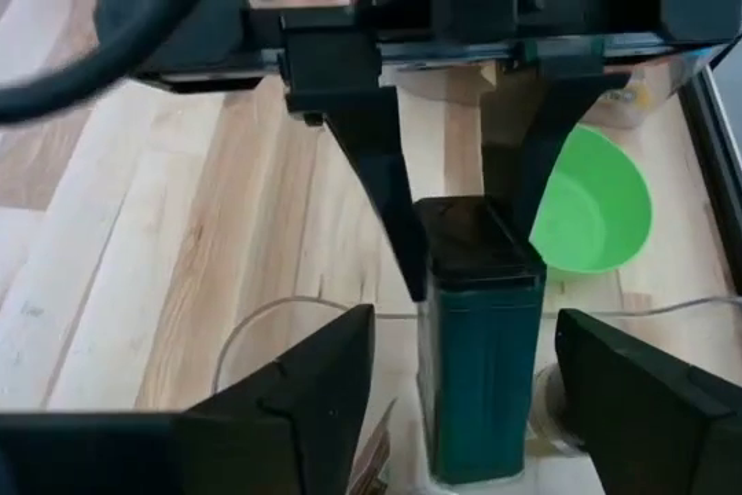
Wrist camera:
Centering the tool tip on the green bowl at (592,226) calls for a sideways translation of twelve centimetres right.
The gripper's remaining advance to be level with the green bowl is twenty-three centimetres.
